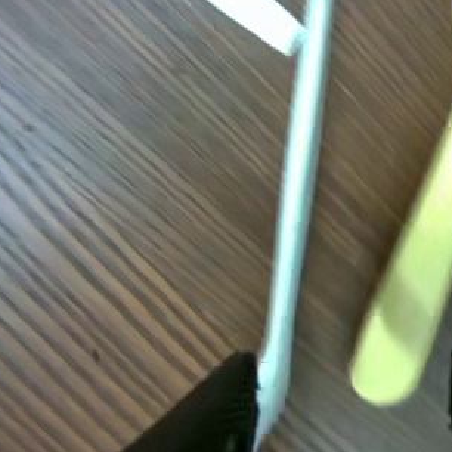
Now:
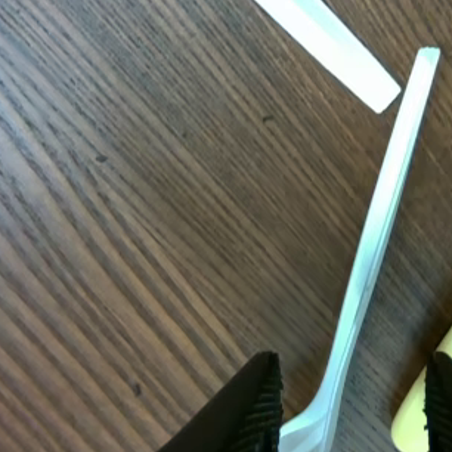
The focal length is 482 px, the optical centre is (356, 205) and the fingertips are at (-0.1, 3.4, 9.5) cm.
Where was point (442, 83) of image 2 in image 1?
[345, 16]
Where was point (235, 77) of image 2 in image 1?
[140, 33]
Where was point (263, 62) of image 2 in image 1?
[163, 14]
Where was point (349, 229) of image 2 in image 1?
[273, 171]
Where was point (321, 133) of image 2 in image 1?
[231, 78]
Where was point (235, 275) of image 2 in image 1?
[172, 231]
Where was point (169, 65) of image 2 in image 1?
[76, 29]
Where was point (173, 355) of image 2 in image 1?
[124, 317]
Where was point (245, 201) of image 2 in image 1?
[170, 155]
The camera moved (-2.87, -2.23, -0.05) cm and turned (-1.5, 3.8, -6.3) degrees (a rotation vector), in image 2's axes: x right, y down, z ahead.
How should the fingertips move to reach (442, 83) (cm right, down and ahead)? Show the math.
In image 1: (345, 16)
Lens distortion: small
Without the rotation = (345, 16) rotated by (1.5, -3.8, 6.3) degrees = (335, -1)
Parallax in x = 335 - 442 = -107 px
Pixels from centre = 335 - 356 = -21 px
Depth = (focal length * move right - pixels from centre * move ahead) / parallax = (482 * (-2.87) - (-21) * (-0.05)) / (-107) = (-1383.34 - 1.05) / (-107) = -1384.39 / (-107) = 12.9 cm
Right of the camera = (x - centre x) * depth / focal length = (442 - 356) * 12.9 / 482 = 2.3 cm
Down from the camera = (y - centre y) * depth / focal length = (83 - 205) * 12.9 / 482 = -3.3 cm
Offset = (right, down, depth) - fingertips = (2.3, -3.3, 12.9) - (-0.1, 3.4, 9.5) = (2.4, -6.7, 3.4) cm
Would closing now pinch that exact spot? no
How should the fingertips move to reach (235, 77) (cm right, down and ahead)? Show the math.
In image 1: (140, 33)
Lens distortion: small
Without the rotation = (140, 33) rotated by (1.5, -3.8, 6.3) degrees = (120, -13)
Parallax in x = 120 - 235 = -115 px
Pixels from centre = 120 - 356 = -236 px
Depth = (focal length * move right - pixels from centre * move ahead) / parallax = (482 * (-2.87) - (-236) * (-0.05)) / (-115) = (-1383.34 - 11.8) / (-115) = -1395.14 / (-115) = 12.1 cm
Right of the camera = (x - centre x) * depth / focal length = (235 - 356) * 12.1 / 482 = -3.0 cm
Down from the camera = (y - centre y) * depth / focal length = (77 - 205) * 12.1 / 482 = -3.2 cm
Offset = (right, down, depth) - fingertips = (-3.0, -3.2, 12.1) - (-0.1, 3.4, 9.5) = (-2.9, -6.6, 2.6) cm
Would closing now pinch that exact spot? no
